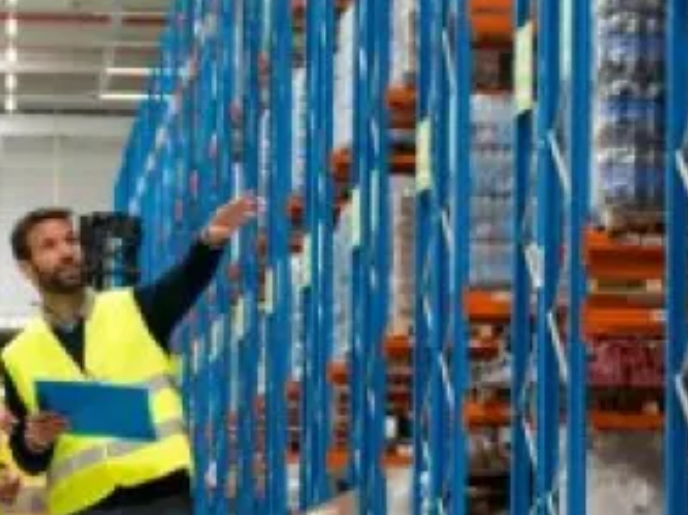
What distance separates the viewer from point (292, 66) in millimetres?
22416

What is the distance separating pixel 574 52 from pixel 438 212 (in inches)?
116

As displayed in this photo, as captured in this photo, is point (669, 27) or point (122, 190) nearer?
point (669, 27)

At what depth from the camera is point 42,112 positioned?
170 feet

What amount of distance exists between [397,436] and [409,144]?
3585 millimetres

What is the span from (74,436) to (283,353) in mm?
15235

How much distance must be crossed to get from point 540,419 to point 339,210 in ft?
25.9

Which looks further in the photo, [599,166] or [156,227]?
[156,227]

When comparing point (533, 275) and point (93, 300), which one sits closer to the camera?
point (93, 300)

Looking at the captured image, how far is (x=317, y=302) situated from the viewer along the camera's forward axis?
1979 cm

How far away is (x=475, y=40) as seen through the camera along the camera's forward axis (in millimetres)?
14724

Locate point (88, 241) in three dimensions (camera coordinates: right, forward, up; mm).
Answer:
(-1581, 20124, 98)

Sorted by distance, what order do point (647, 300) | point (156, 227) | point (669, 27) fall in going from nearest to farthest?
point (669, 27) → point (647, 300) → point (156, 227)

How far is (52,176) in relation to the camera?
52943 millimetres

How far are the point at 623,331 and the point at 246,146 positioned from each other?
39.8ft

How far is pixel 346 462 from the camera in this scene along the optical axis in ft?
63.5

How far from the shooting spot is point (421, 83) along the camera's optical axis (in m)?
15.4

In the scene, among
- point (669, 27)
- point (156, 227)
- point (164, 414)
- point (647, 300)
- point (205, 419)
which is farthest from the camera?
point (156, 227)

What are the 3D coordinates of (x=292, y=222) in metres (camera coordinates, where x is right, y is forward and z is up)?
(-0.36, 23.02, 0.25)

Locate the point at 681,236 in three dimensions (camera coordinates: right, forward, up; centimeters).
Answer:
(116, 1088, 7)

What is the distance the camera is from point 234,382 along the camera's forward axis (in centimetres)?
2676

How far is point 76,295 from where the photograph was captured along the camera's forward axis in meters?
7.33

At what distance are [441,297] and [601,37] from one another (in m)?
2.99
